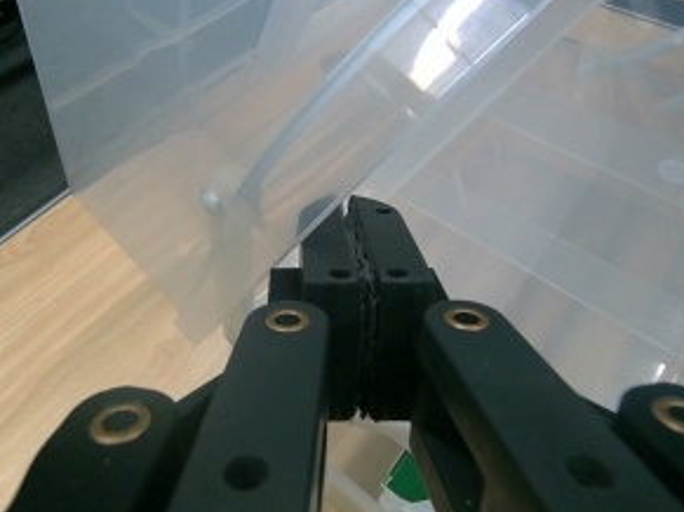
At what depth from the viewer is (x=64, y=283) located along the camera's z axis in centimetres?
36.3

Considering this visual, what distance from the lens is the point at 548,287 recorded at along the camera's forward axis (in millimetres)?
362

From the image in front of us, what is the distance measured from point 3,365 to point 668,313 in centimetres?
44.4

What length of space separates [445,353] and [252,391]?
0.027m

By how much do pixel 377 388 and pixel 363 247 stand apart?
0.091ft

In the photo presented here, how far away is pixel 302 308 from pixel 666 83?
1.791ft

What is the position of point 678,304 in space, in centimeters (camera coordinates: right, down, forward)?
(22.5, 3.2, 35.5)

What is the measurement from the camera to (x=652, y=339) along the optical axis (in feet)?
1.113

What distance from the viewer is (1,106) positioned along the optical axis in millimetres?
1537

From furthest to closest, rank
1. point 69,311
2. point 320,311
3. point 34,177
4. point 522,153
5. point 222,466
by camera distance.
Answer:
point 34,177, point 522,153, point 69,311, point 320,311, point 222,466

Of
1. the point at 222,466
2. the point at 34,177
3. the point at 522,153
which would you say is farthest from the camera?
the point at 34,177

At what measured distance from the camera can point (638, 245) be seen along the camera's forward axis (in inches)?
15.11

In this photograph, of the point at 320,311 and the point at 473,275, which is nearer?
the point at 320,311

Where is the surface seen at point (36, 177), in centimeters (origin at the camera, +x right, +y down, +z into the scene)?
(-84.5, -21.8, 135.4)

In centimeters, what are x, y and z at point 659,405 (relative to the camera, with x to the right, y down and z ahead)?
(3.8, 1.8, 6.3)

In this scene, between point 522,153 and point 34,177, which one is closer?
point 522,153

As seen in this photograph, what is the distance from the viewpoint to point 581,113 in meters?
0.470

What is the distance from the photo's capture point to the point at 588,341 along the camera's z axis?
1.110 feet

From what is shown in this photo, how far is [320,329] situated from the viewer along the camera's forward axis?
0.250ft

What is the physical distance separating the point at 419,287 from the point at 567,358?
0.283 m

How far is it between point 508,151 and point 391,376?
38.9cm

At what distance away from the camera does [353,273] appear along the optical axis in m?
0.091
